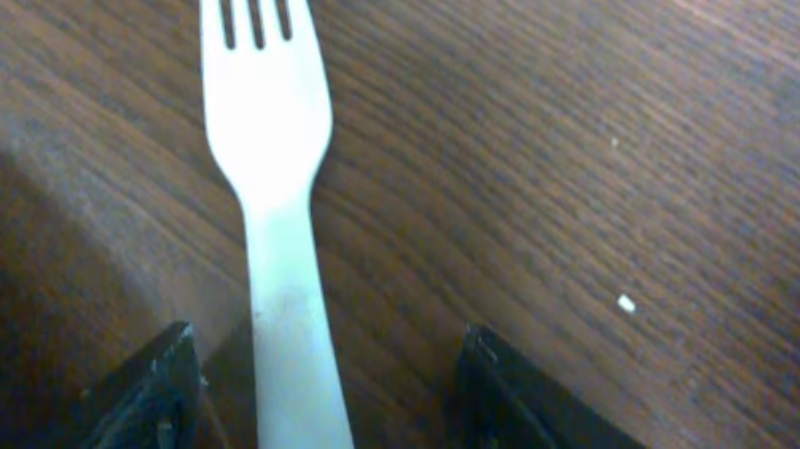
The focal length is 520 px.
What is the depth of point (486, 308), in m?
0.103
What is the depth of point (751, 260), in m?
0.103
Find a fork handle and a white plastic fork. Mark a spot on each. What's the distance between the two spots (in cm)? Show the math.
Fork handle: pixel (301, 403), depth ≈ 9.8 cm
White plastic fork: pixel (265, 83), depth ≈ 11.4 cm
Offset in the image plane ≈ 6.4 cm
Depth offset = 11.4 − 9.8 = 1.6 cm
Straight-line distance = √(offset in the image plane² + depth offset²) = √(6.4² + 1.6²) = 6.6 cm
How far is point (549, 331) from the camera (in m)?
0.101
